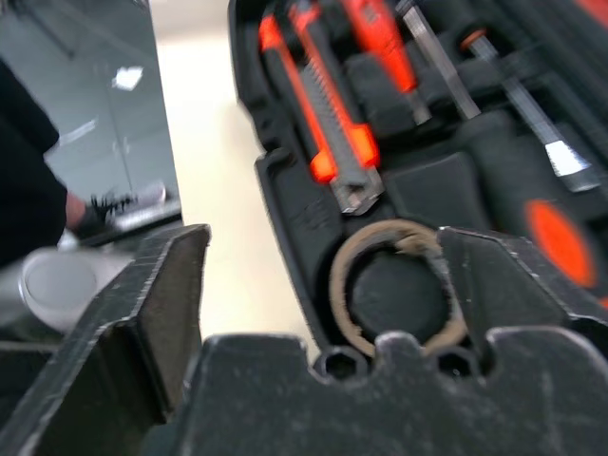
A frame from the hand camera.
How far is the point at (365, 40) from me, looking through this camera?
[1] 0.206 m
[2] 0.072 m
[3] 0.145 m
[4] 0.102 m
[1] 0.206 m
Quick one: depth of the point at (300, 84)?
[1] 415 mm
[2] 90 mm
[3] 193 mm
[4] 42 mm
[3] 193 mm
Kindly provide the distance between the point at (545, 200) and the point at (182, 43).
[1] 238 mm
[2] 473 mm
[1] 238 mm
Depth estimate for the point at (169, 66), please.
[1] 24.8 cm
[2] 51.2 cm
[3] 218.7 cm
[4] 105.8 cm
[1] 24.8 cm
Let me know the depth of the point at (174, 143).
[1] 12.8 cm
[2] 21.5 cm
[2] 21.5 cm
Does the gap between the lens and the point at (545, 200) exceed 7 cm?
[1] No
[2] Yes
[2] Yes
